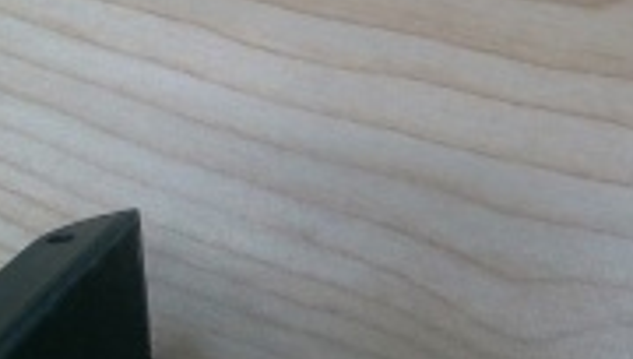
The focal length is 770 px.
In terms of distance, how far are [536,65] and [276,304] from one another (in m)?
0.058

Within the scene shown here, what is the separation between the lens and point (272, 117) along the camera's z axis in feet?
0.402

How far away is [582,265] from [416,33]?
4.8 cm

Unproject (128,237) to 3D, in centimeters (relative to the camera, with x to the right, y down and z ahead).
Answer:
(-2.1, 0.7, 8.8)

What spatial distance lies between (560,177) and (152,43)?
7.0cm

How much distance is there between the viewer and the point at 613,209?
0.110 metres

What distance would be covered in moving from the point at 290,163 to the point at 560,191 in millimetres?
41

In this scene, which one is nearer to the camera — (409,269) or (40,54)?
(409,269)

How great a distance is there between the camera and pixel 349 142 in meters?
0.119

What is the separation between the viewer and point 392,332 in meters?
0.104

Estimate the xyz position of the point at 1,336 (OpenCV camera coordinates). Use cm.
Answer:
(-2.6, 1.3, 6.6)

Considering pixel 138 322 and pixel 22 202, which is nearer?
pixel 138 322

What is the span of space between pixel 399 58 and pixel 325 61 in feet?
0.040

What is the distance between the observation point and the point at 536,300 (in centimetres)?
10.4

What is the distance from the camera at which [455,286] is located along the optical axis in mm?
106

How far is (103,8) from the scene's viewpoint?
0.447ft

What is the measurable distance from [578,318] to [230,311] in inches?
1.90

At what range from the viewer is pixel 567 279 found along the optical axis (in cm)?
10.5

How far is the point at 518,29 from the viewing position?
0.419ft

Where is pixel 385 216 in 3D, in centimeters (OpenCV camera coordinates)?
(1.0, 0.6, 11.2)
